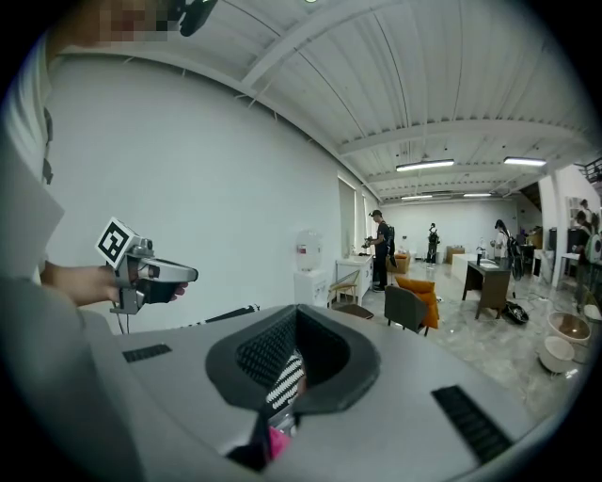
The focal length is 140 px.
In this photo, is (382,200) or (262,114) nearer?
(262,114)

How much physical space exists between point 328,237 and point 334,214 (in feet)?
1.682

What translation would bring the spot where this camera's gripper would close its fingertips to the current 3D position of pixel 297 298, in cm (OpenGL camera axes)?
(-0.7, -70.1, -159.0)

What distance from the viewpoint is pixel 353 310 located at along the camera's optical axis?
5.040 feet

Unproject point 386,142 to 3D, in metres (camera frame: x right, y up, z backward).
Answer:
(1.453, 1.582, -1.934)

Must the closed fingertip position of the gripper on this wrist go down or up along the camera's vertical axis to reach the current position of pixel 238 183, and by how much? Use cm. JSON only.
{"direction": "up", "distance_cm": 54.2}

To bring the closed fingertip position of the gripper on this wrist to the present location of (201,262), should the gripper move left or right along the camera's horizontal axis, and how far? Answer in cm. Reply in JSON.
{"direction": "left", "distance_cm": 71.6}

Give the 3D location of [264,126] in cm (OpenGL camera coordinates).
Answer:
(-39.4, 128.5, -140.8)

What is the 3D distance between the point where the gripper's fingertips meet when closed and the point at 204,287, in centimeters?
115.1

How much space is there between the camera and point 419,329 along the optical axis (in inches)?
38.82

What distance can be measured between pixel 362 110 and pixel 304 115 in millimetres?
843

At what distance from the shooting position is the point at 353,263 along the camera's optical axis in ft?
8.103

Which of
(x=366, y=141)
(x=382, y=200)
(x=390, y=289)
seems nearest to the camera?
(x=390, y=289)

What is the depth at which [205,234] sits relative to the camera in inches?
38.69

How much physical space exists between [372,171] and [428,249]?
3.457 metres

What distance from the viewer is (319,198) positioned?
2.251 m

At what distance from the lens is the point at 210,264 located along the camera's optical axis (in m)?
1.003

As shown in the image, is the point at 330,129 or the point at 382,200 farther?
the point at 382,200

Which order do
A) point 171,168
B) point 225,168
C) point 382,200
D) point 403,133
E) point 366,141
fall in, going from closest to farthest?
point 171,168
point 225,168
point 403,133
point 366,141
point 382,200

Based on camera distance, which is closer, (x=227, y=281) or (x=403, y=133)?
(x=227, y=281)

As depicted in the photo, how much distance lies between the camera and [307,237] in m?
1.668

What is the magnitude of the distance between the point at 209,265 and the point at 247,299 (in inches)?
19.04

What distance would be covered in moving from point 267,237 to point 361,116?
7.283 feet

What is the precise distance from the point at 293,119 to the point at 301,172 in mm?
722

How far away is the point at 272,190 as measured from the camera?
1506mm

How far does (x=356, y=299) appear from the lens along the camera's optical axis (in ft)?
8.070

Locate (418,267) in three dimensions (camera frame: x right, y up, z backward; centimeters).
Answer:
(435.3, -110.5, -433.9)
